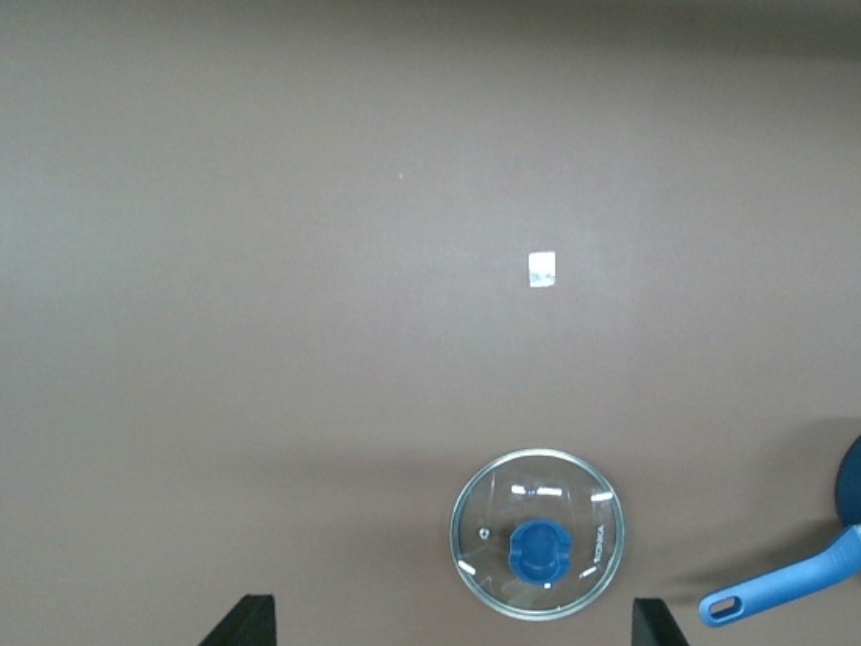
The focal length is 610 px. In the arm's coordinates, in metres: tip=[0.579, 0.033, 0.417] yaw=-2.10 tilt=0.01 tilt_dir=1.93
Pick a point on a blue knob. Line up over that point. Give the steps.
Blue knob: at (540, 542)
Going straight down, the gripper lands at: (487, 403)
Gap right in the image ~ 0.047 m
Gap up in the image ~ -0.121 m
Image right, in the arm's axes = (cos(yaw), sin(yaw)) = (cos(-2.10), sin(-2.10)) = (-0.505, -0.863)
Image up, in the arm's axes = (-sin(yaw), cos(yaw)) = (0.863, -0.505)
Move = gap right * image right + gap up * image up = 0.047 * (-0.505, -0.863) + (-0.121) * (0.863, -0.505) = (-0.128, 0.021) m
Target = tip + move = (0.579, 0.033) + (-0.128, 0.021) = (0.451, 0.054) m
Length of the move = sqrt((-0.128)**2 + 0.021**2) = 0.130 m
Already lined up (within 0.02 m)? 0.130 >= 0.02, so no
